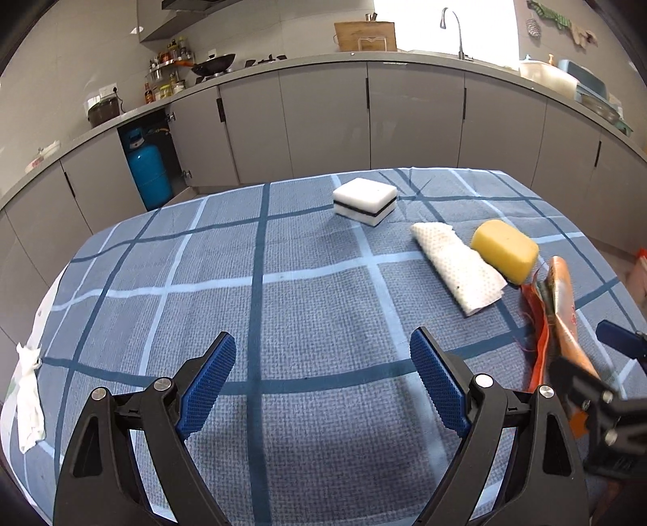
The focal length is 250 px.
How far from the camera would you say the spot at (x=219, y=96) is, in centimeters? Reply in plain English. The z-distance from the camera to the spot at (x=219, y=96) is 107.0 cm.
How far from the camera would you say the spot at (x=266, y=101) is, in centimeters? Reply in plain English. The z-distance from the camera to the spot at (x=266, y=101) is 104.9 cm.
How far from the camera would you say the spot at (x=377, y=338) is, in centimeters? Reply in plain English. The z-distance from the camera to the spot at (x=377, y=338) is 16.7 cm.
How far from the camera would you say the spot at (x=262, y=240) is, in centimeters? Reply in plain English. The z-distance from the camera to the spot at (x=262, y=240) is 26.9 cm.
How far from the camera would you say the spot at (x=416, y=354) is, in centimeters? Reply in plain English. The z-distance from the camera to the spot at (x=416, y=354) is 10.5 cm.
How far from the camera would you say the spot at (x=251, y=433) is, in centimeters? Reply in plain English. The z-distance from the camera to the spot at (x=251, y=433) is 12.4 cm.
